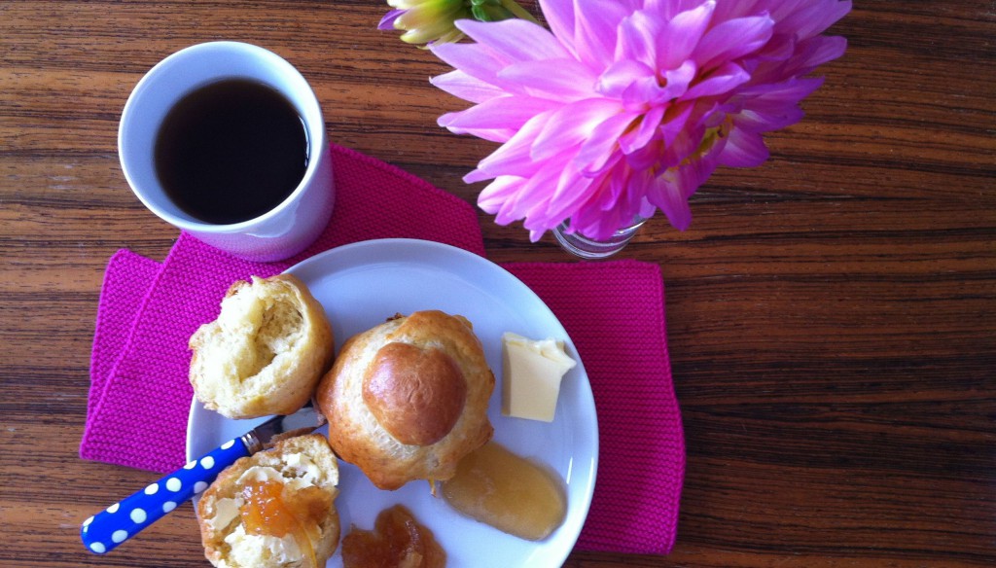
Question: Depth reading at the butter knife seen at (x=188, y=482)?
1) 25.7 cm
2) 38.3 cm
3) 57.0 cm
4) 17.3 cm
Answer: 2)

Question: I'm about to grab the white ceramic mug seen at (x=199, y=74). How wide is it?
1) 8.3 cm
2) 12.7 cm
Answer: 1)

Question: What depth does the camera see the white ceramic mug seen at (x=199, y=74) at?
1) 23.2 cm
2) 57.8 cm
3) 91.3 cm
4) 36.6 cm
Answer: 4)

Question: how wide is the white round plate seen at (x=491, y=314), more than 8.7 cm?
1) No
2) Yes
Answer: 2)

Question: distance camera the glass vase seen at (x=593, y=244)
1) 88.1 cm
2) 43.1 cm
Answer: 2)

